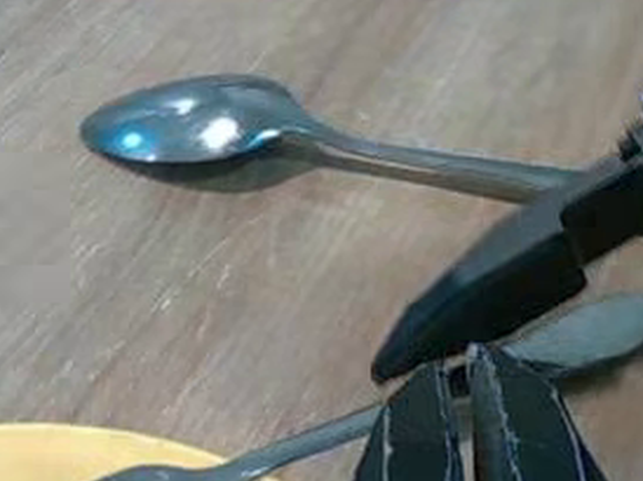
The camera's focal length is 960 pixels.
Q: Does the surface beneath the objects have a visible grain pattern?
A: Yes, the surface has a visible grain pattern.
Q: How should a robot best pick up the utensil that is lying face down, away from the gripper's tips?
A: It should grasp the utensil gently but firmly across its narrow handle.
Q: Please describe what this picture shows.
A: The picture shows a shiny metal spoon lying on a wood-grain surface, with black gripper fingers near a second metal utensil and part of a yellow, round-edged object at the bottom left.
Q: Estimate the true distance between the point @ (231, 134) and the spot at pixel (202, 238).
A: about 32 millimeters
